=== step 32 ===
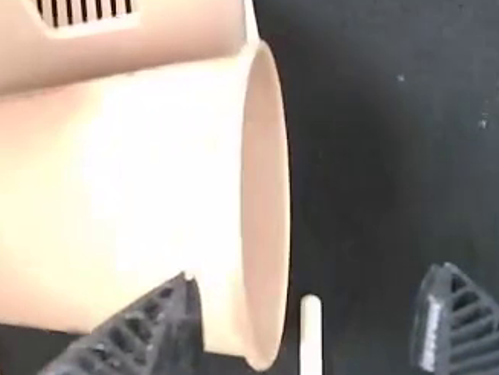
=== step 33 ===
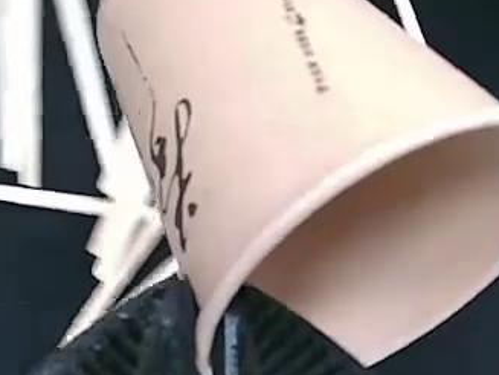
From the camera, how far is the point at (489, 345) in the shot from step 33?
~12.3 inches.
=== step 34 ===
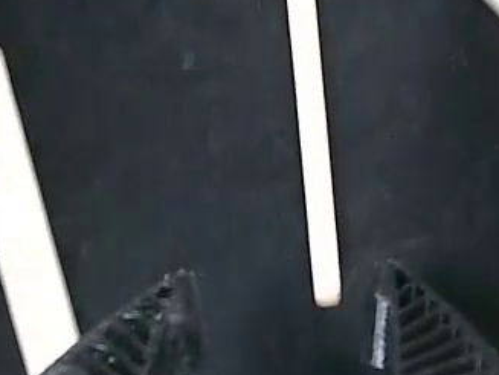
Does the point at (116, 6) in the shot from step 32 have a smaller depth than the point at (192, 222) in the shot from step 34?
Nope.
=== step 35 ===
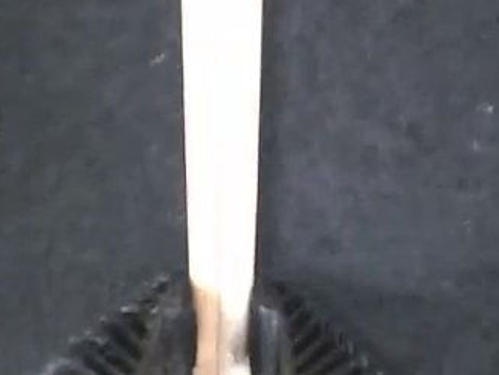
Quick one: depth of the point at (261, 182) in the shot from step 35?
~4.6 inches.
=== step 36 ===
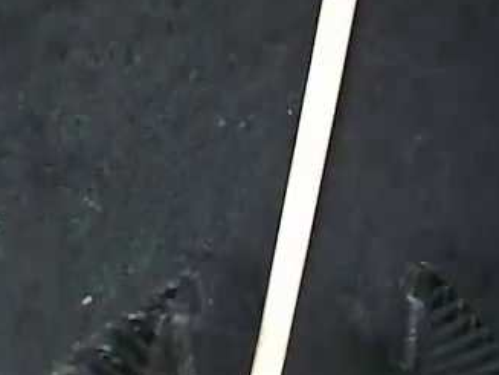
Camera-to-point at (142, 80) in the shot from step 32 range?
~5.9 inches.
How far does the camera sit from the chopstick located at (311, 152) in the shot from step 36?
~5.3 inches.
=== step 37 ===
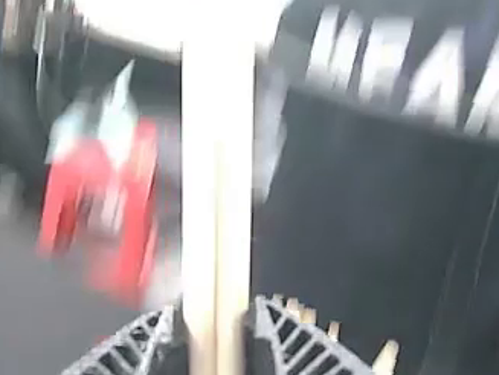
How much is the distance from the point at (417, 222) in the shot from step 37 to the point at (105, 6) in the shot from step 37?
~60.6 inches.
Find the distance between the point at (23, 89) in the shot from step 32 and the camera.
~6.5 inches.
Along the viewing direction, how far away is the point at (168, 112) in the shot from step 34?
~5.8 inches.
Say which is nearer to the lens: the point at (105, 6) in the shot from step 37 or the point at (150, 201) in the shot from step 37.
The point at (150, 201) in the shot from step 37.
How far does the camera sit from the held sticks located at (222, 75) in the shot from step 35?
~4.2 inches.
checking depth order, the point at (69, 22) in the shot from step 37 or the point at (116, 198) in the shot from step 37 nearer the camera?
The point at (116, 198) in the shot from step 37.
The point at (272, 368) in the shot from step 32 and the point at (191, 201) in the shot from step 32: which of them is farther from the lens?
The point at (272, 368) in the shot from step 32.
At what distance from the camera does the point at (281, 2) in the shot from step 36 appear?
~5.1 inches.
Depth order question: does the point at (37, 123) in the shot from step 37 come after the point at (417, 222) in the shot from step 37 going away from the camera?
Yep.
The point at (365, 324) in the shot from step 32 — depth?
~7.4 inches.
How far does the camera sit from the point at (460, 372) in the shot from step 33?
~12.2 inches.
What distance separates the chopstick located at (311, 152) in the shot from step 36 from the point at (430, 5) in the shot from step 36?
~1.4 inches.
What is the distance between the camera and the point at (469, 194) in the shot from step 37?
~31.2 inches.
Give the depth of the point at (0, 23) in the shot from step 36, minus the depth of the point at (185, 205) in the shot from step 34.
-0.9 inches.
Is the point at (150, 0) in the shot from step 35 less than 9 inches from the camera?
Yep.
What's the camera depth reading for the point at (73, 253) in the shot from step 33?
~9.9 inches.
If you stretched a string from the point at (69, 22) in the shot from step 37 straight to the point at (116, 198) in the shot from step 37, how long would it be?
~25.3 inches.
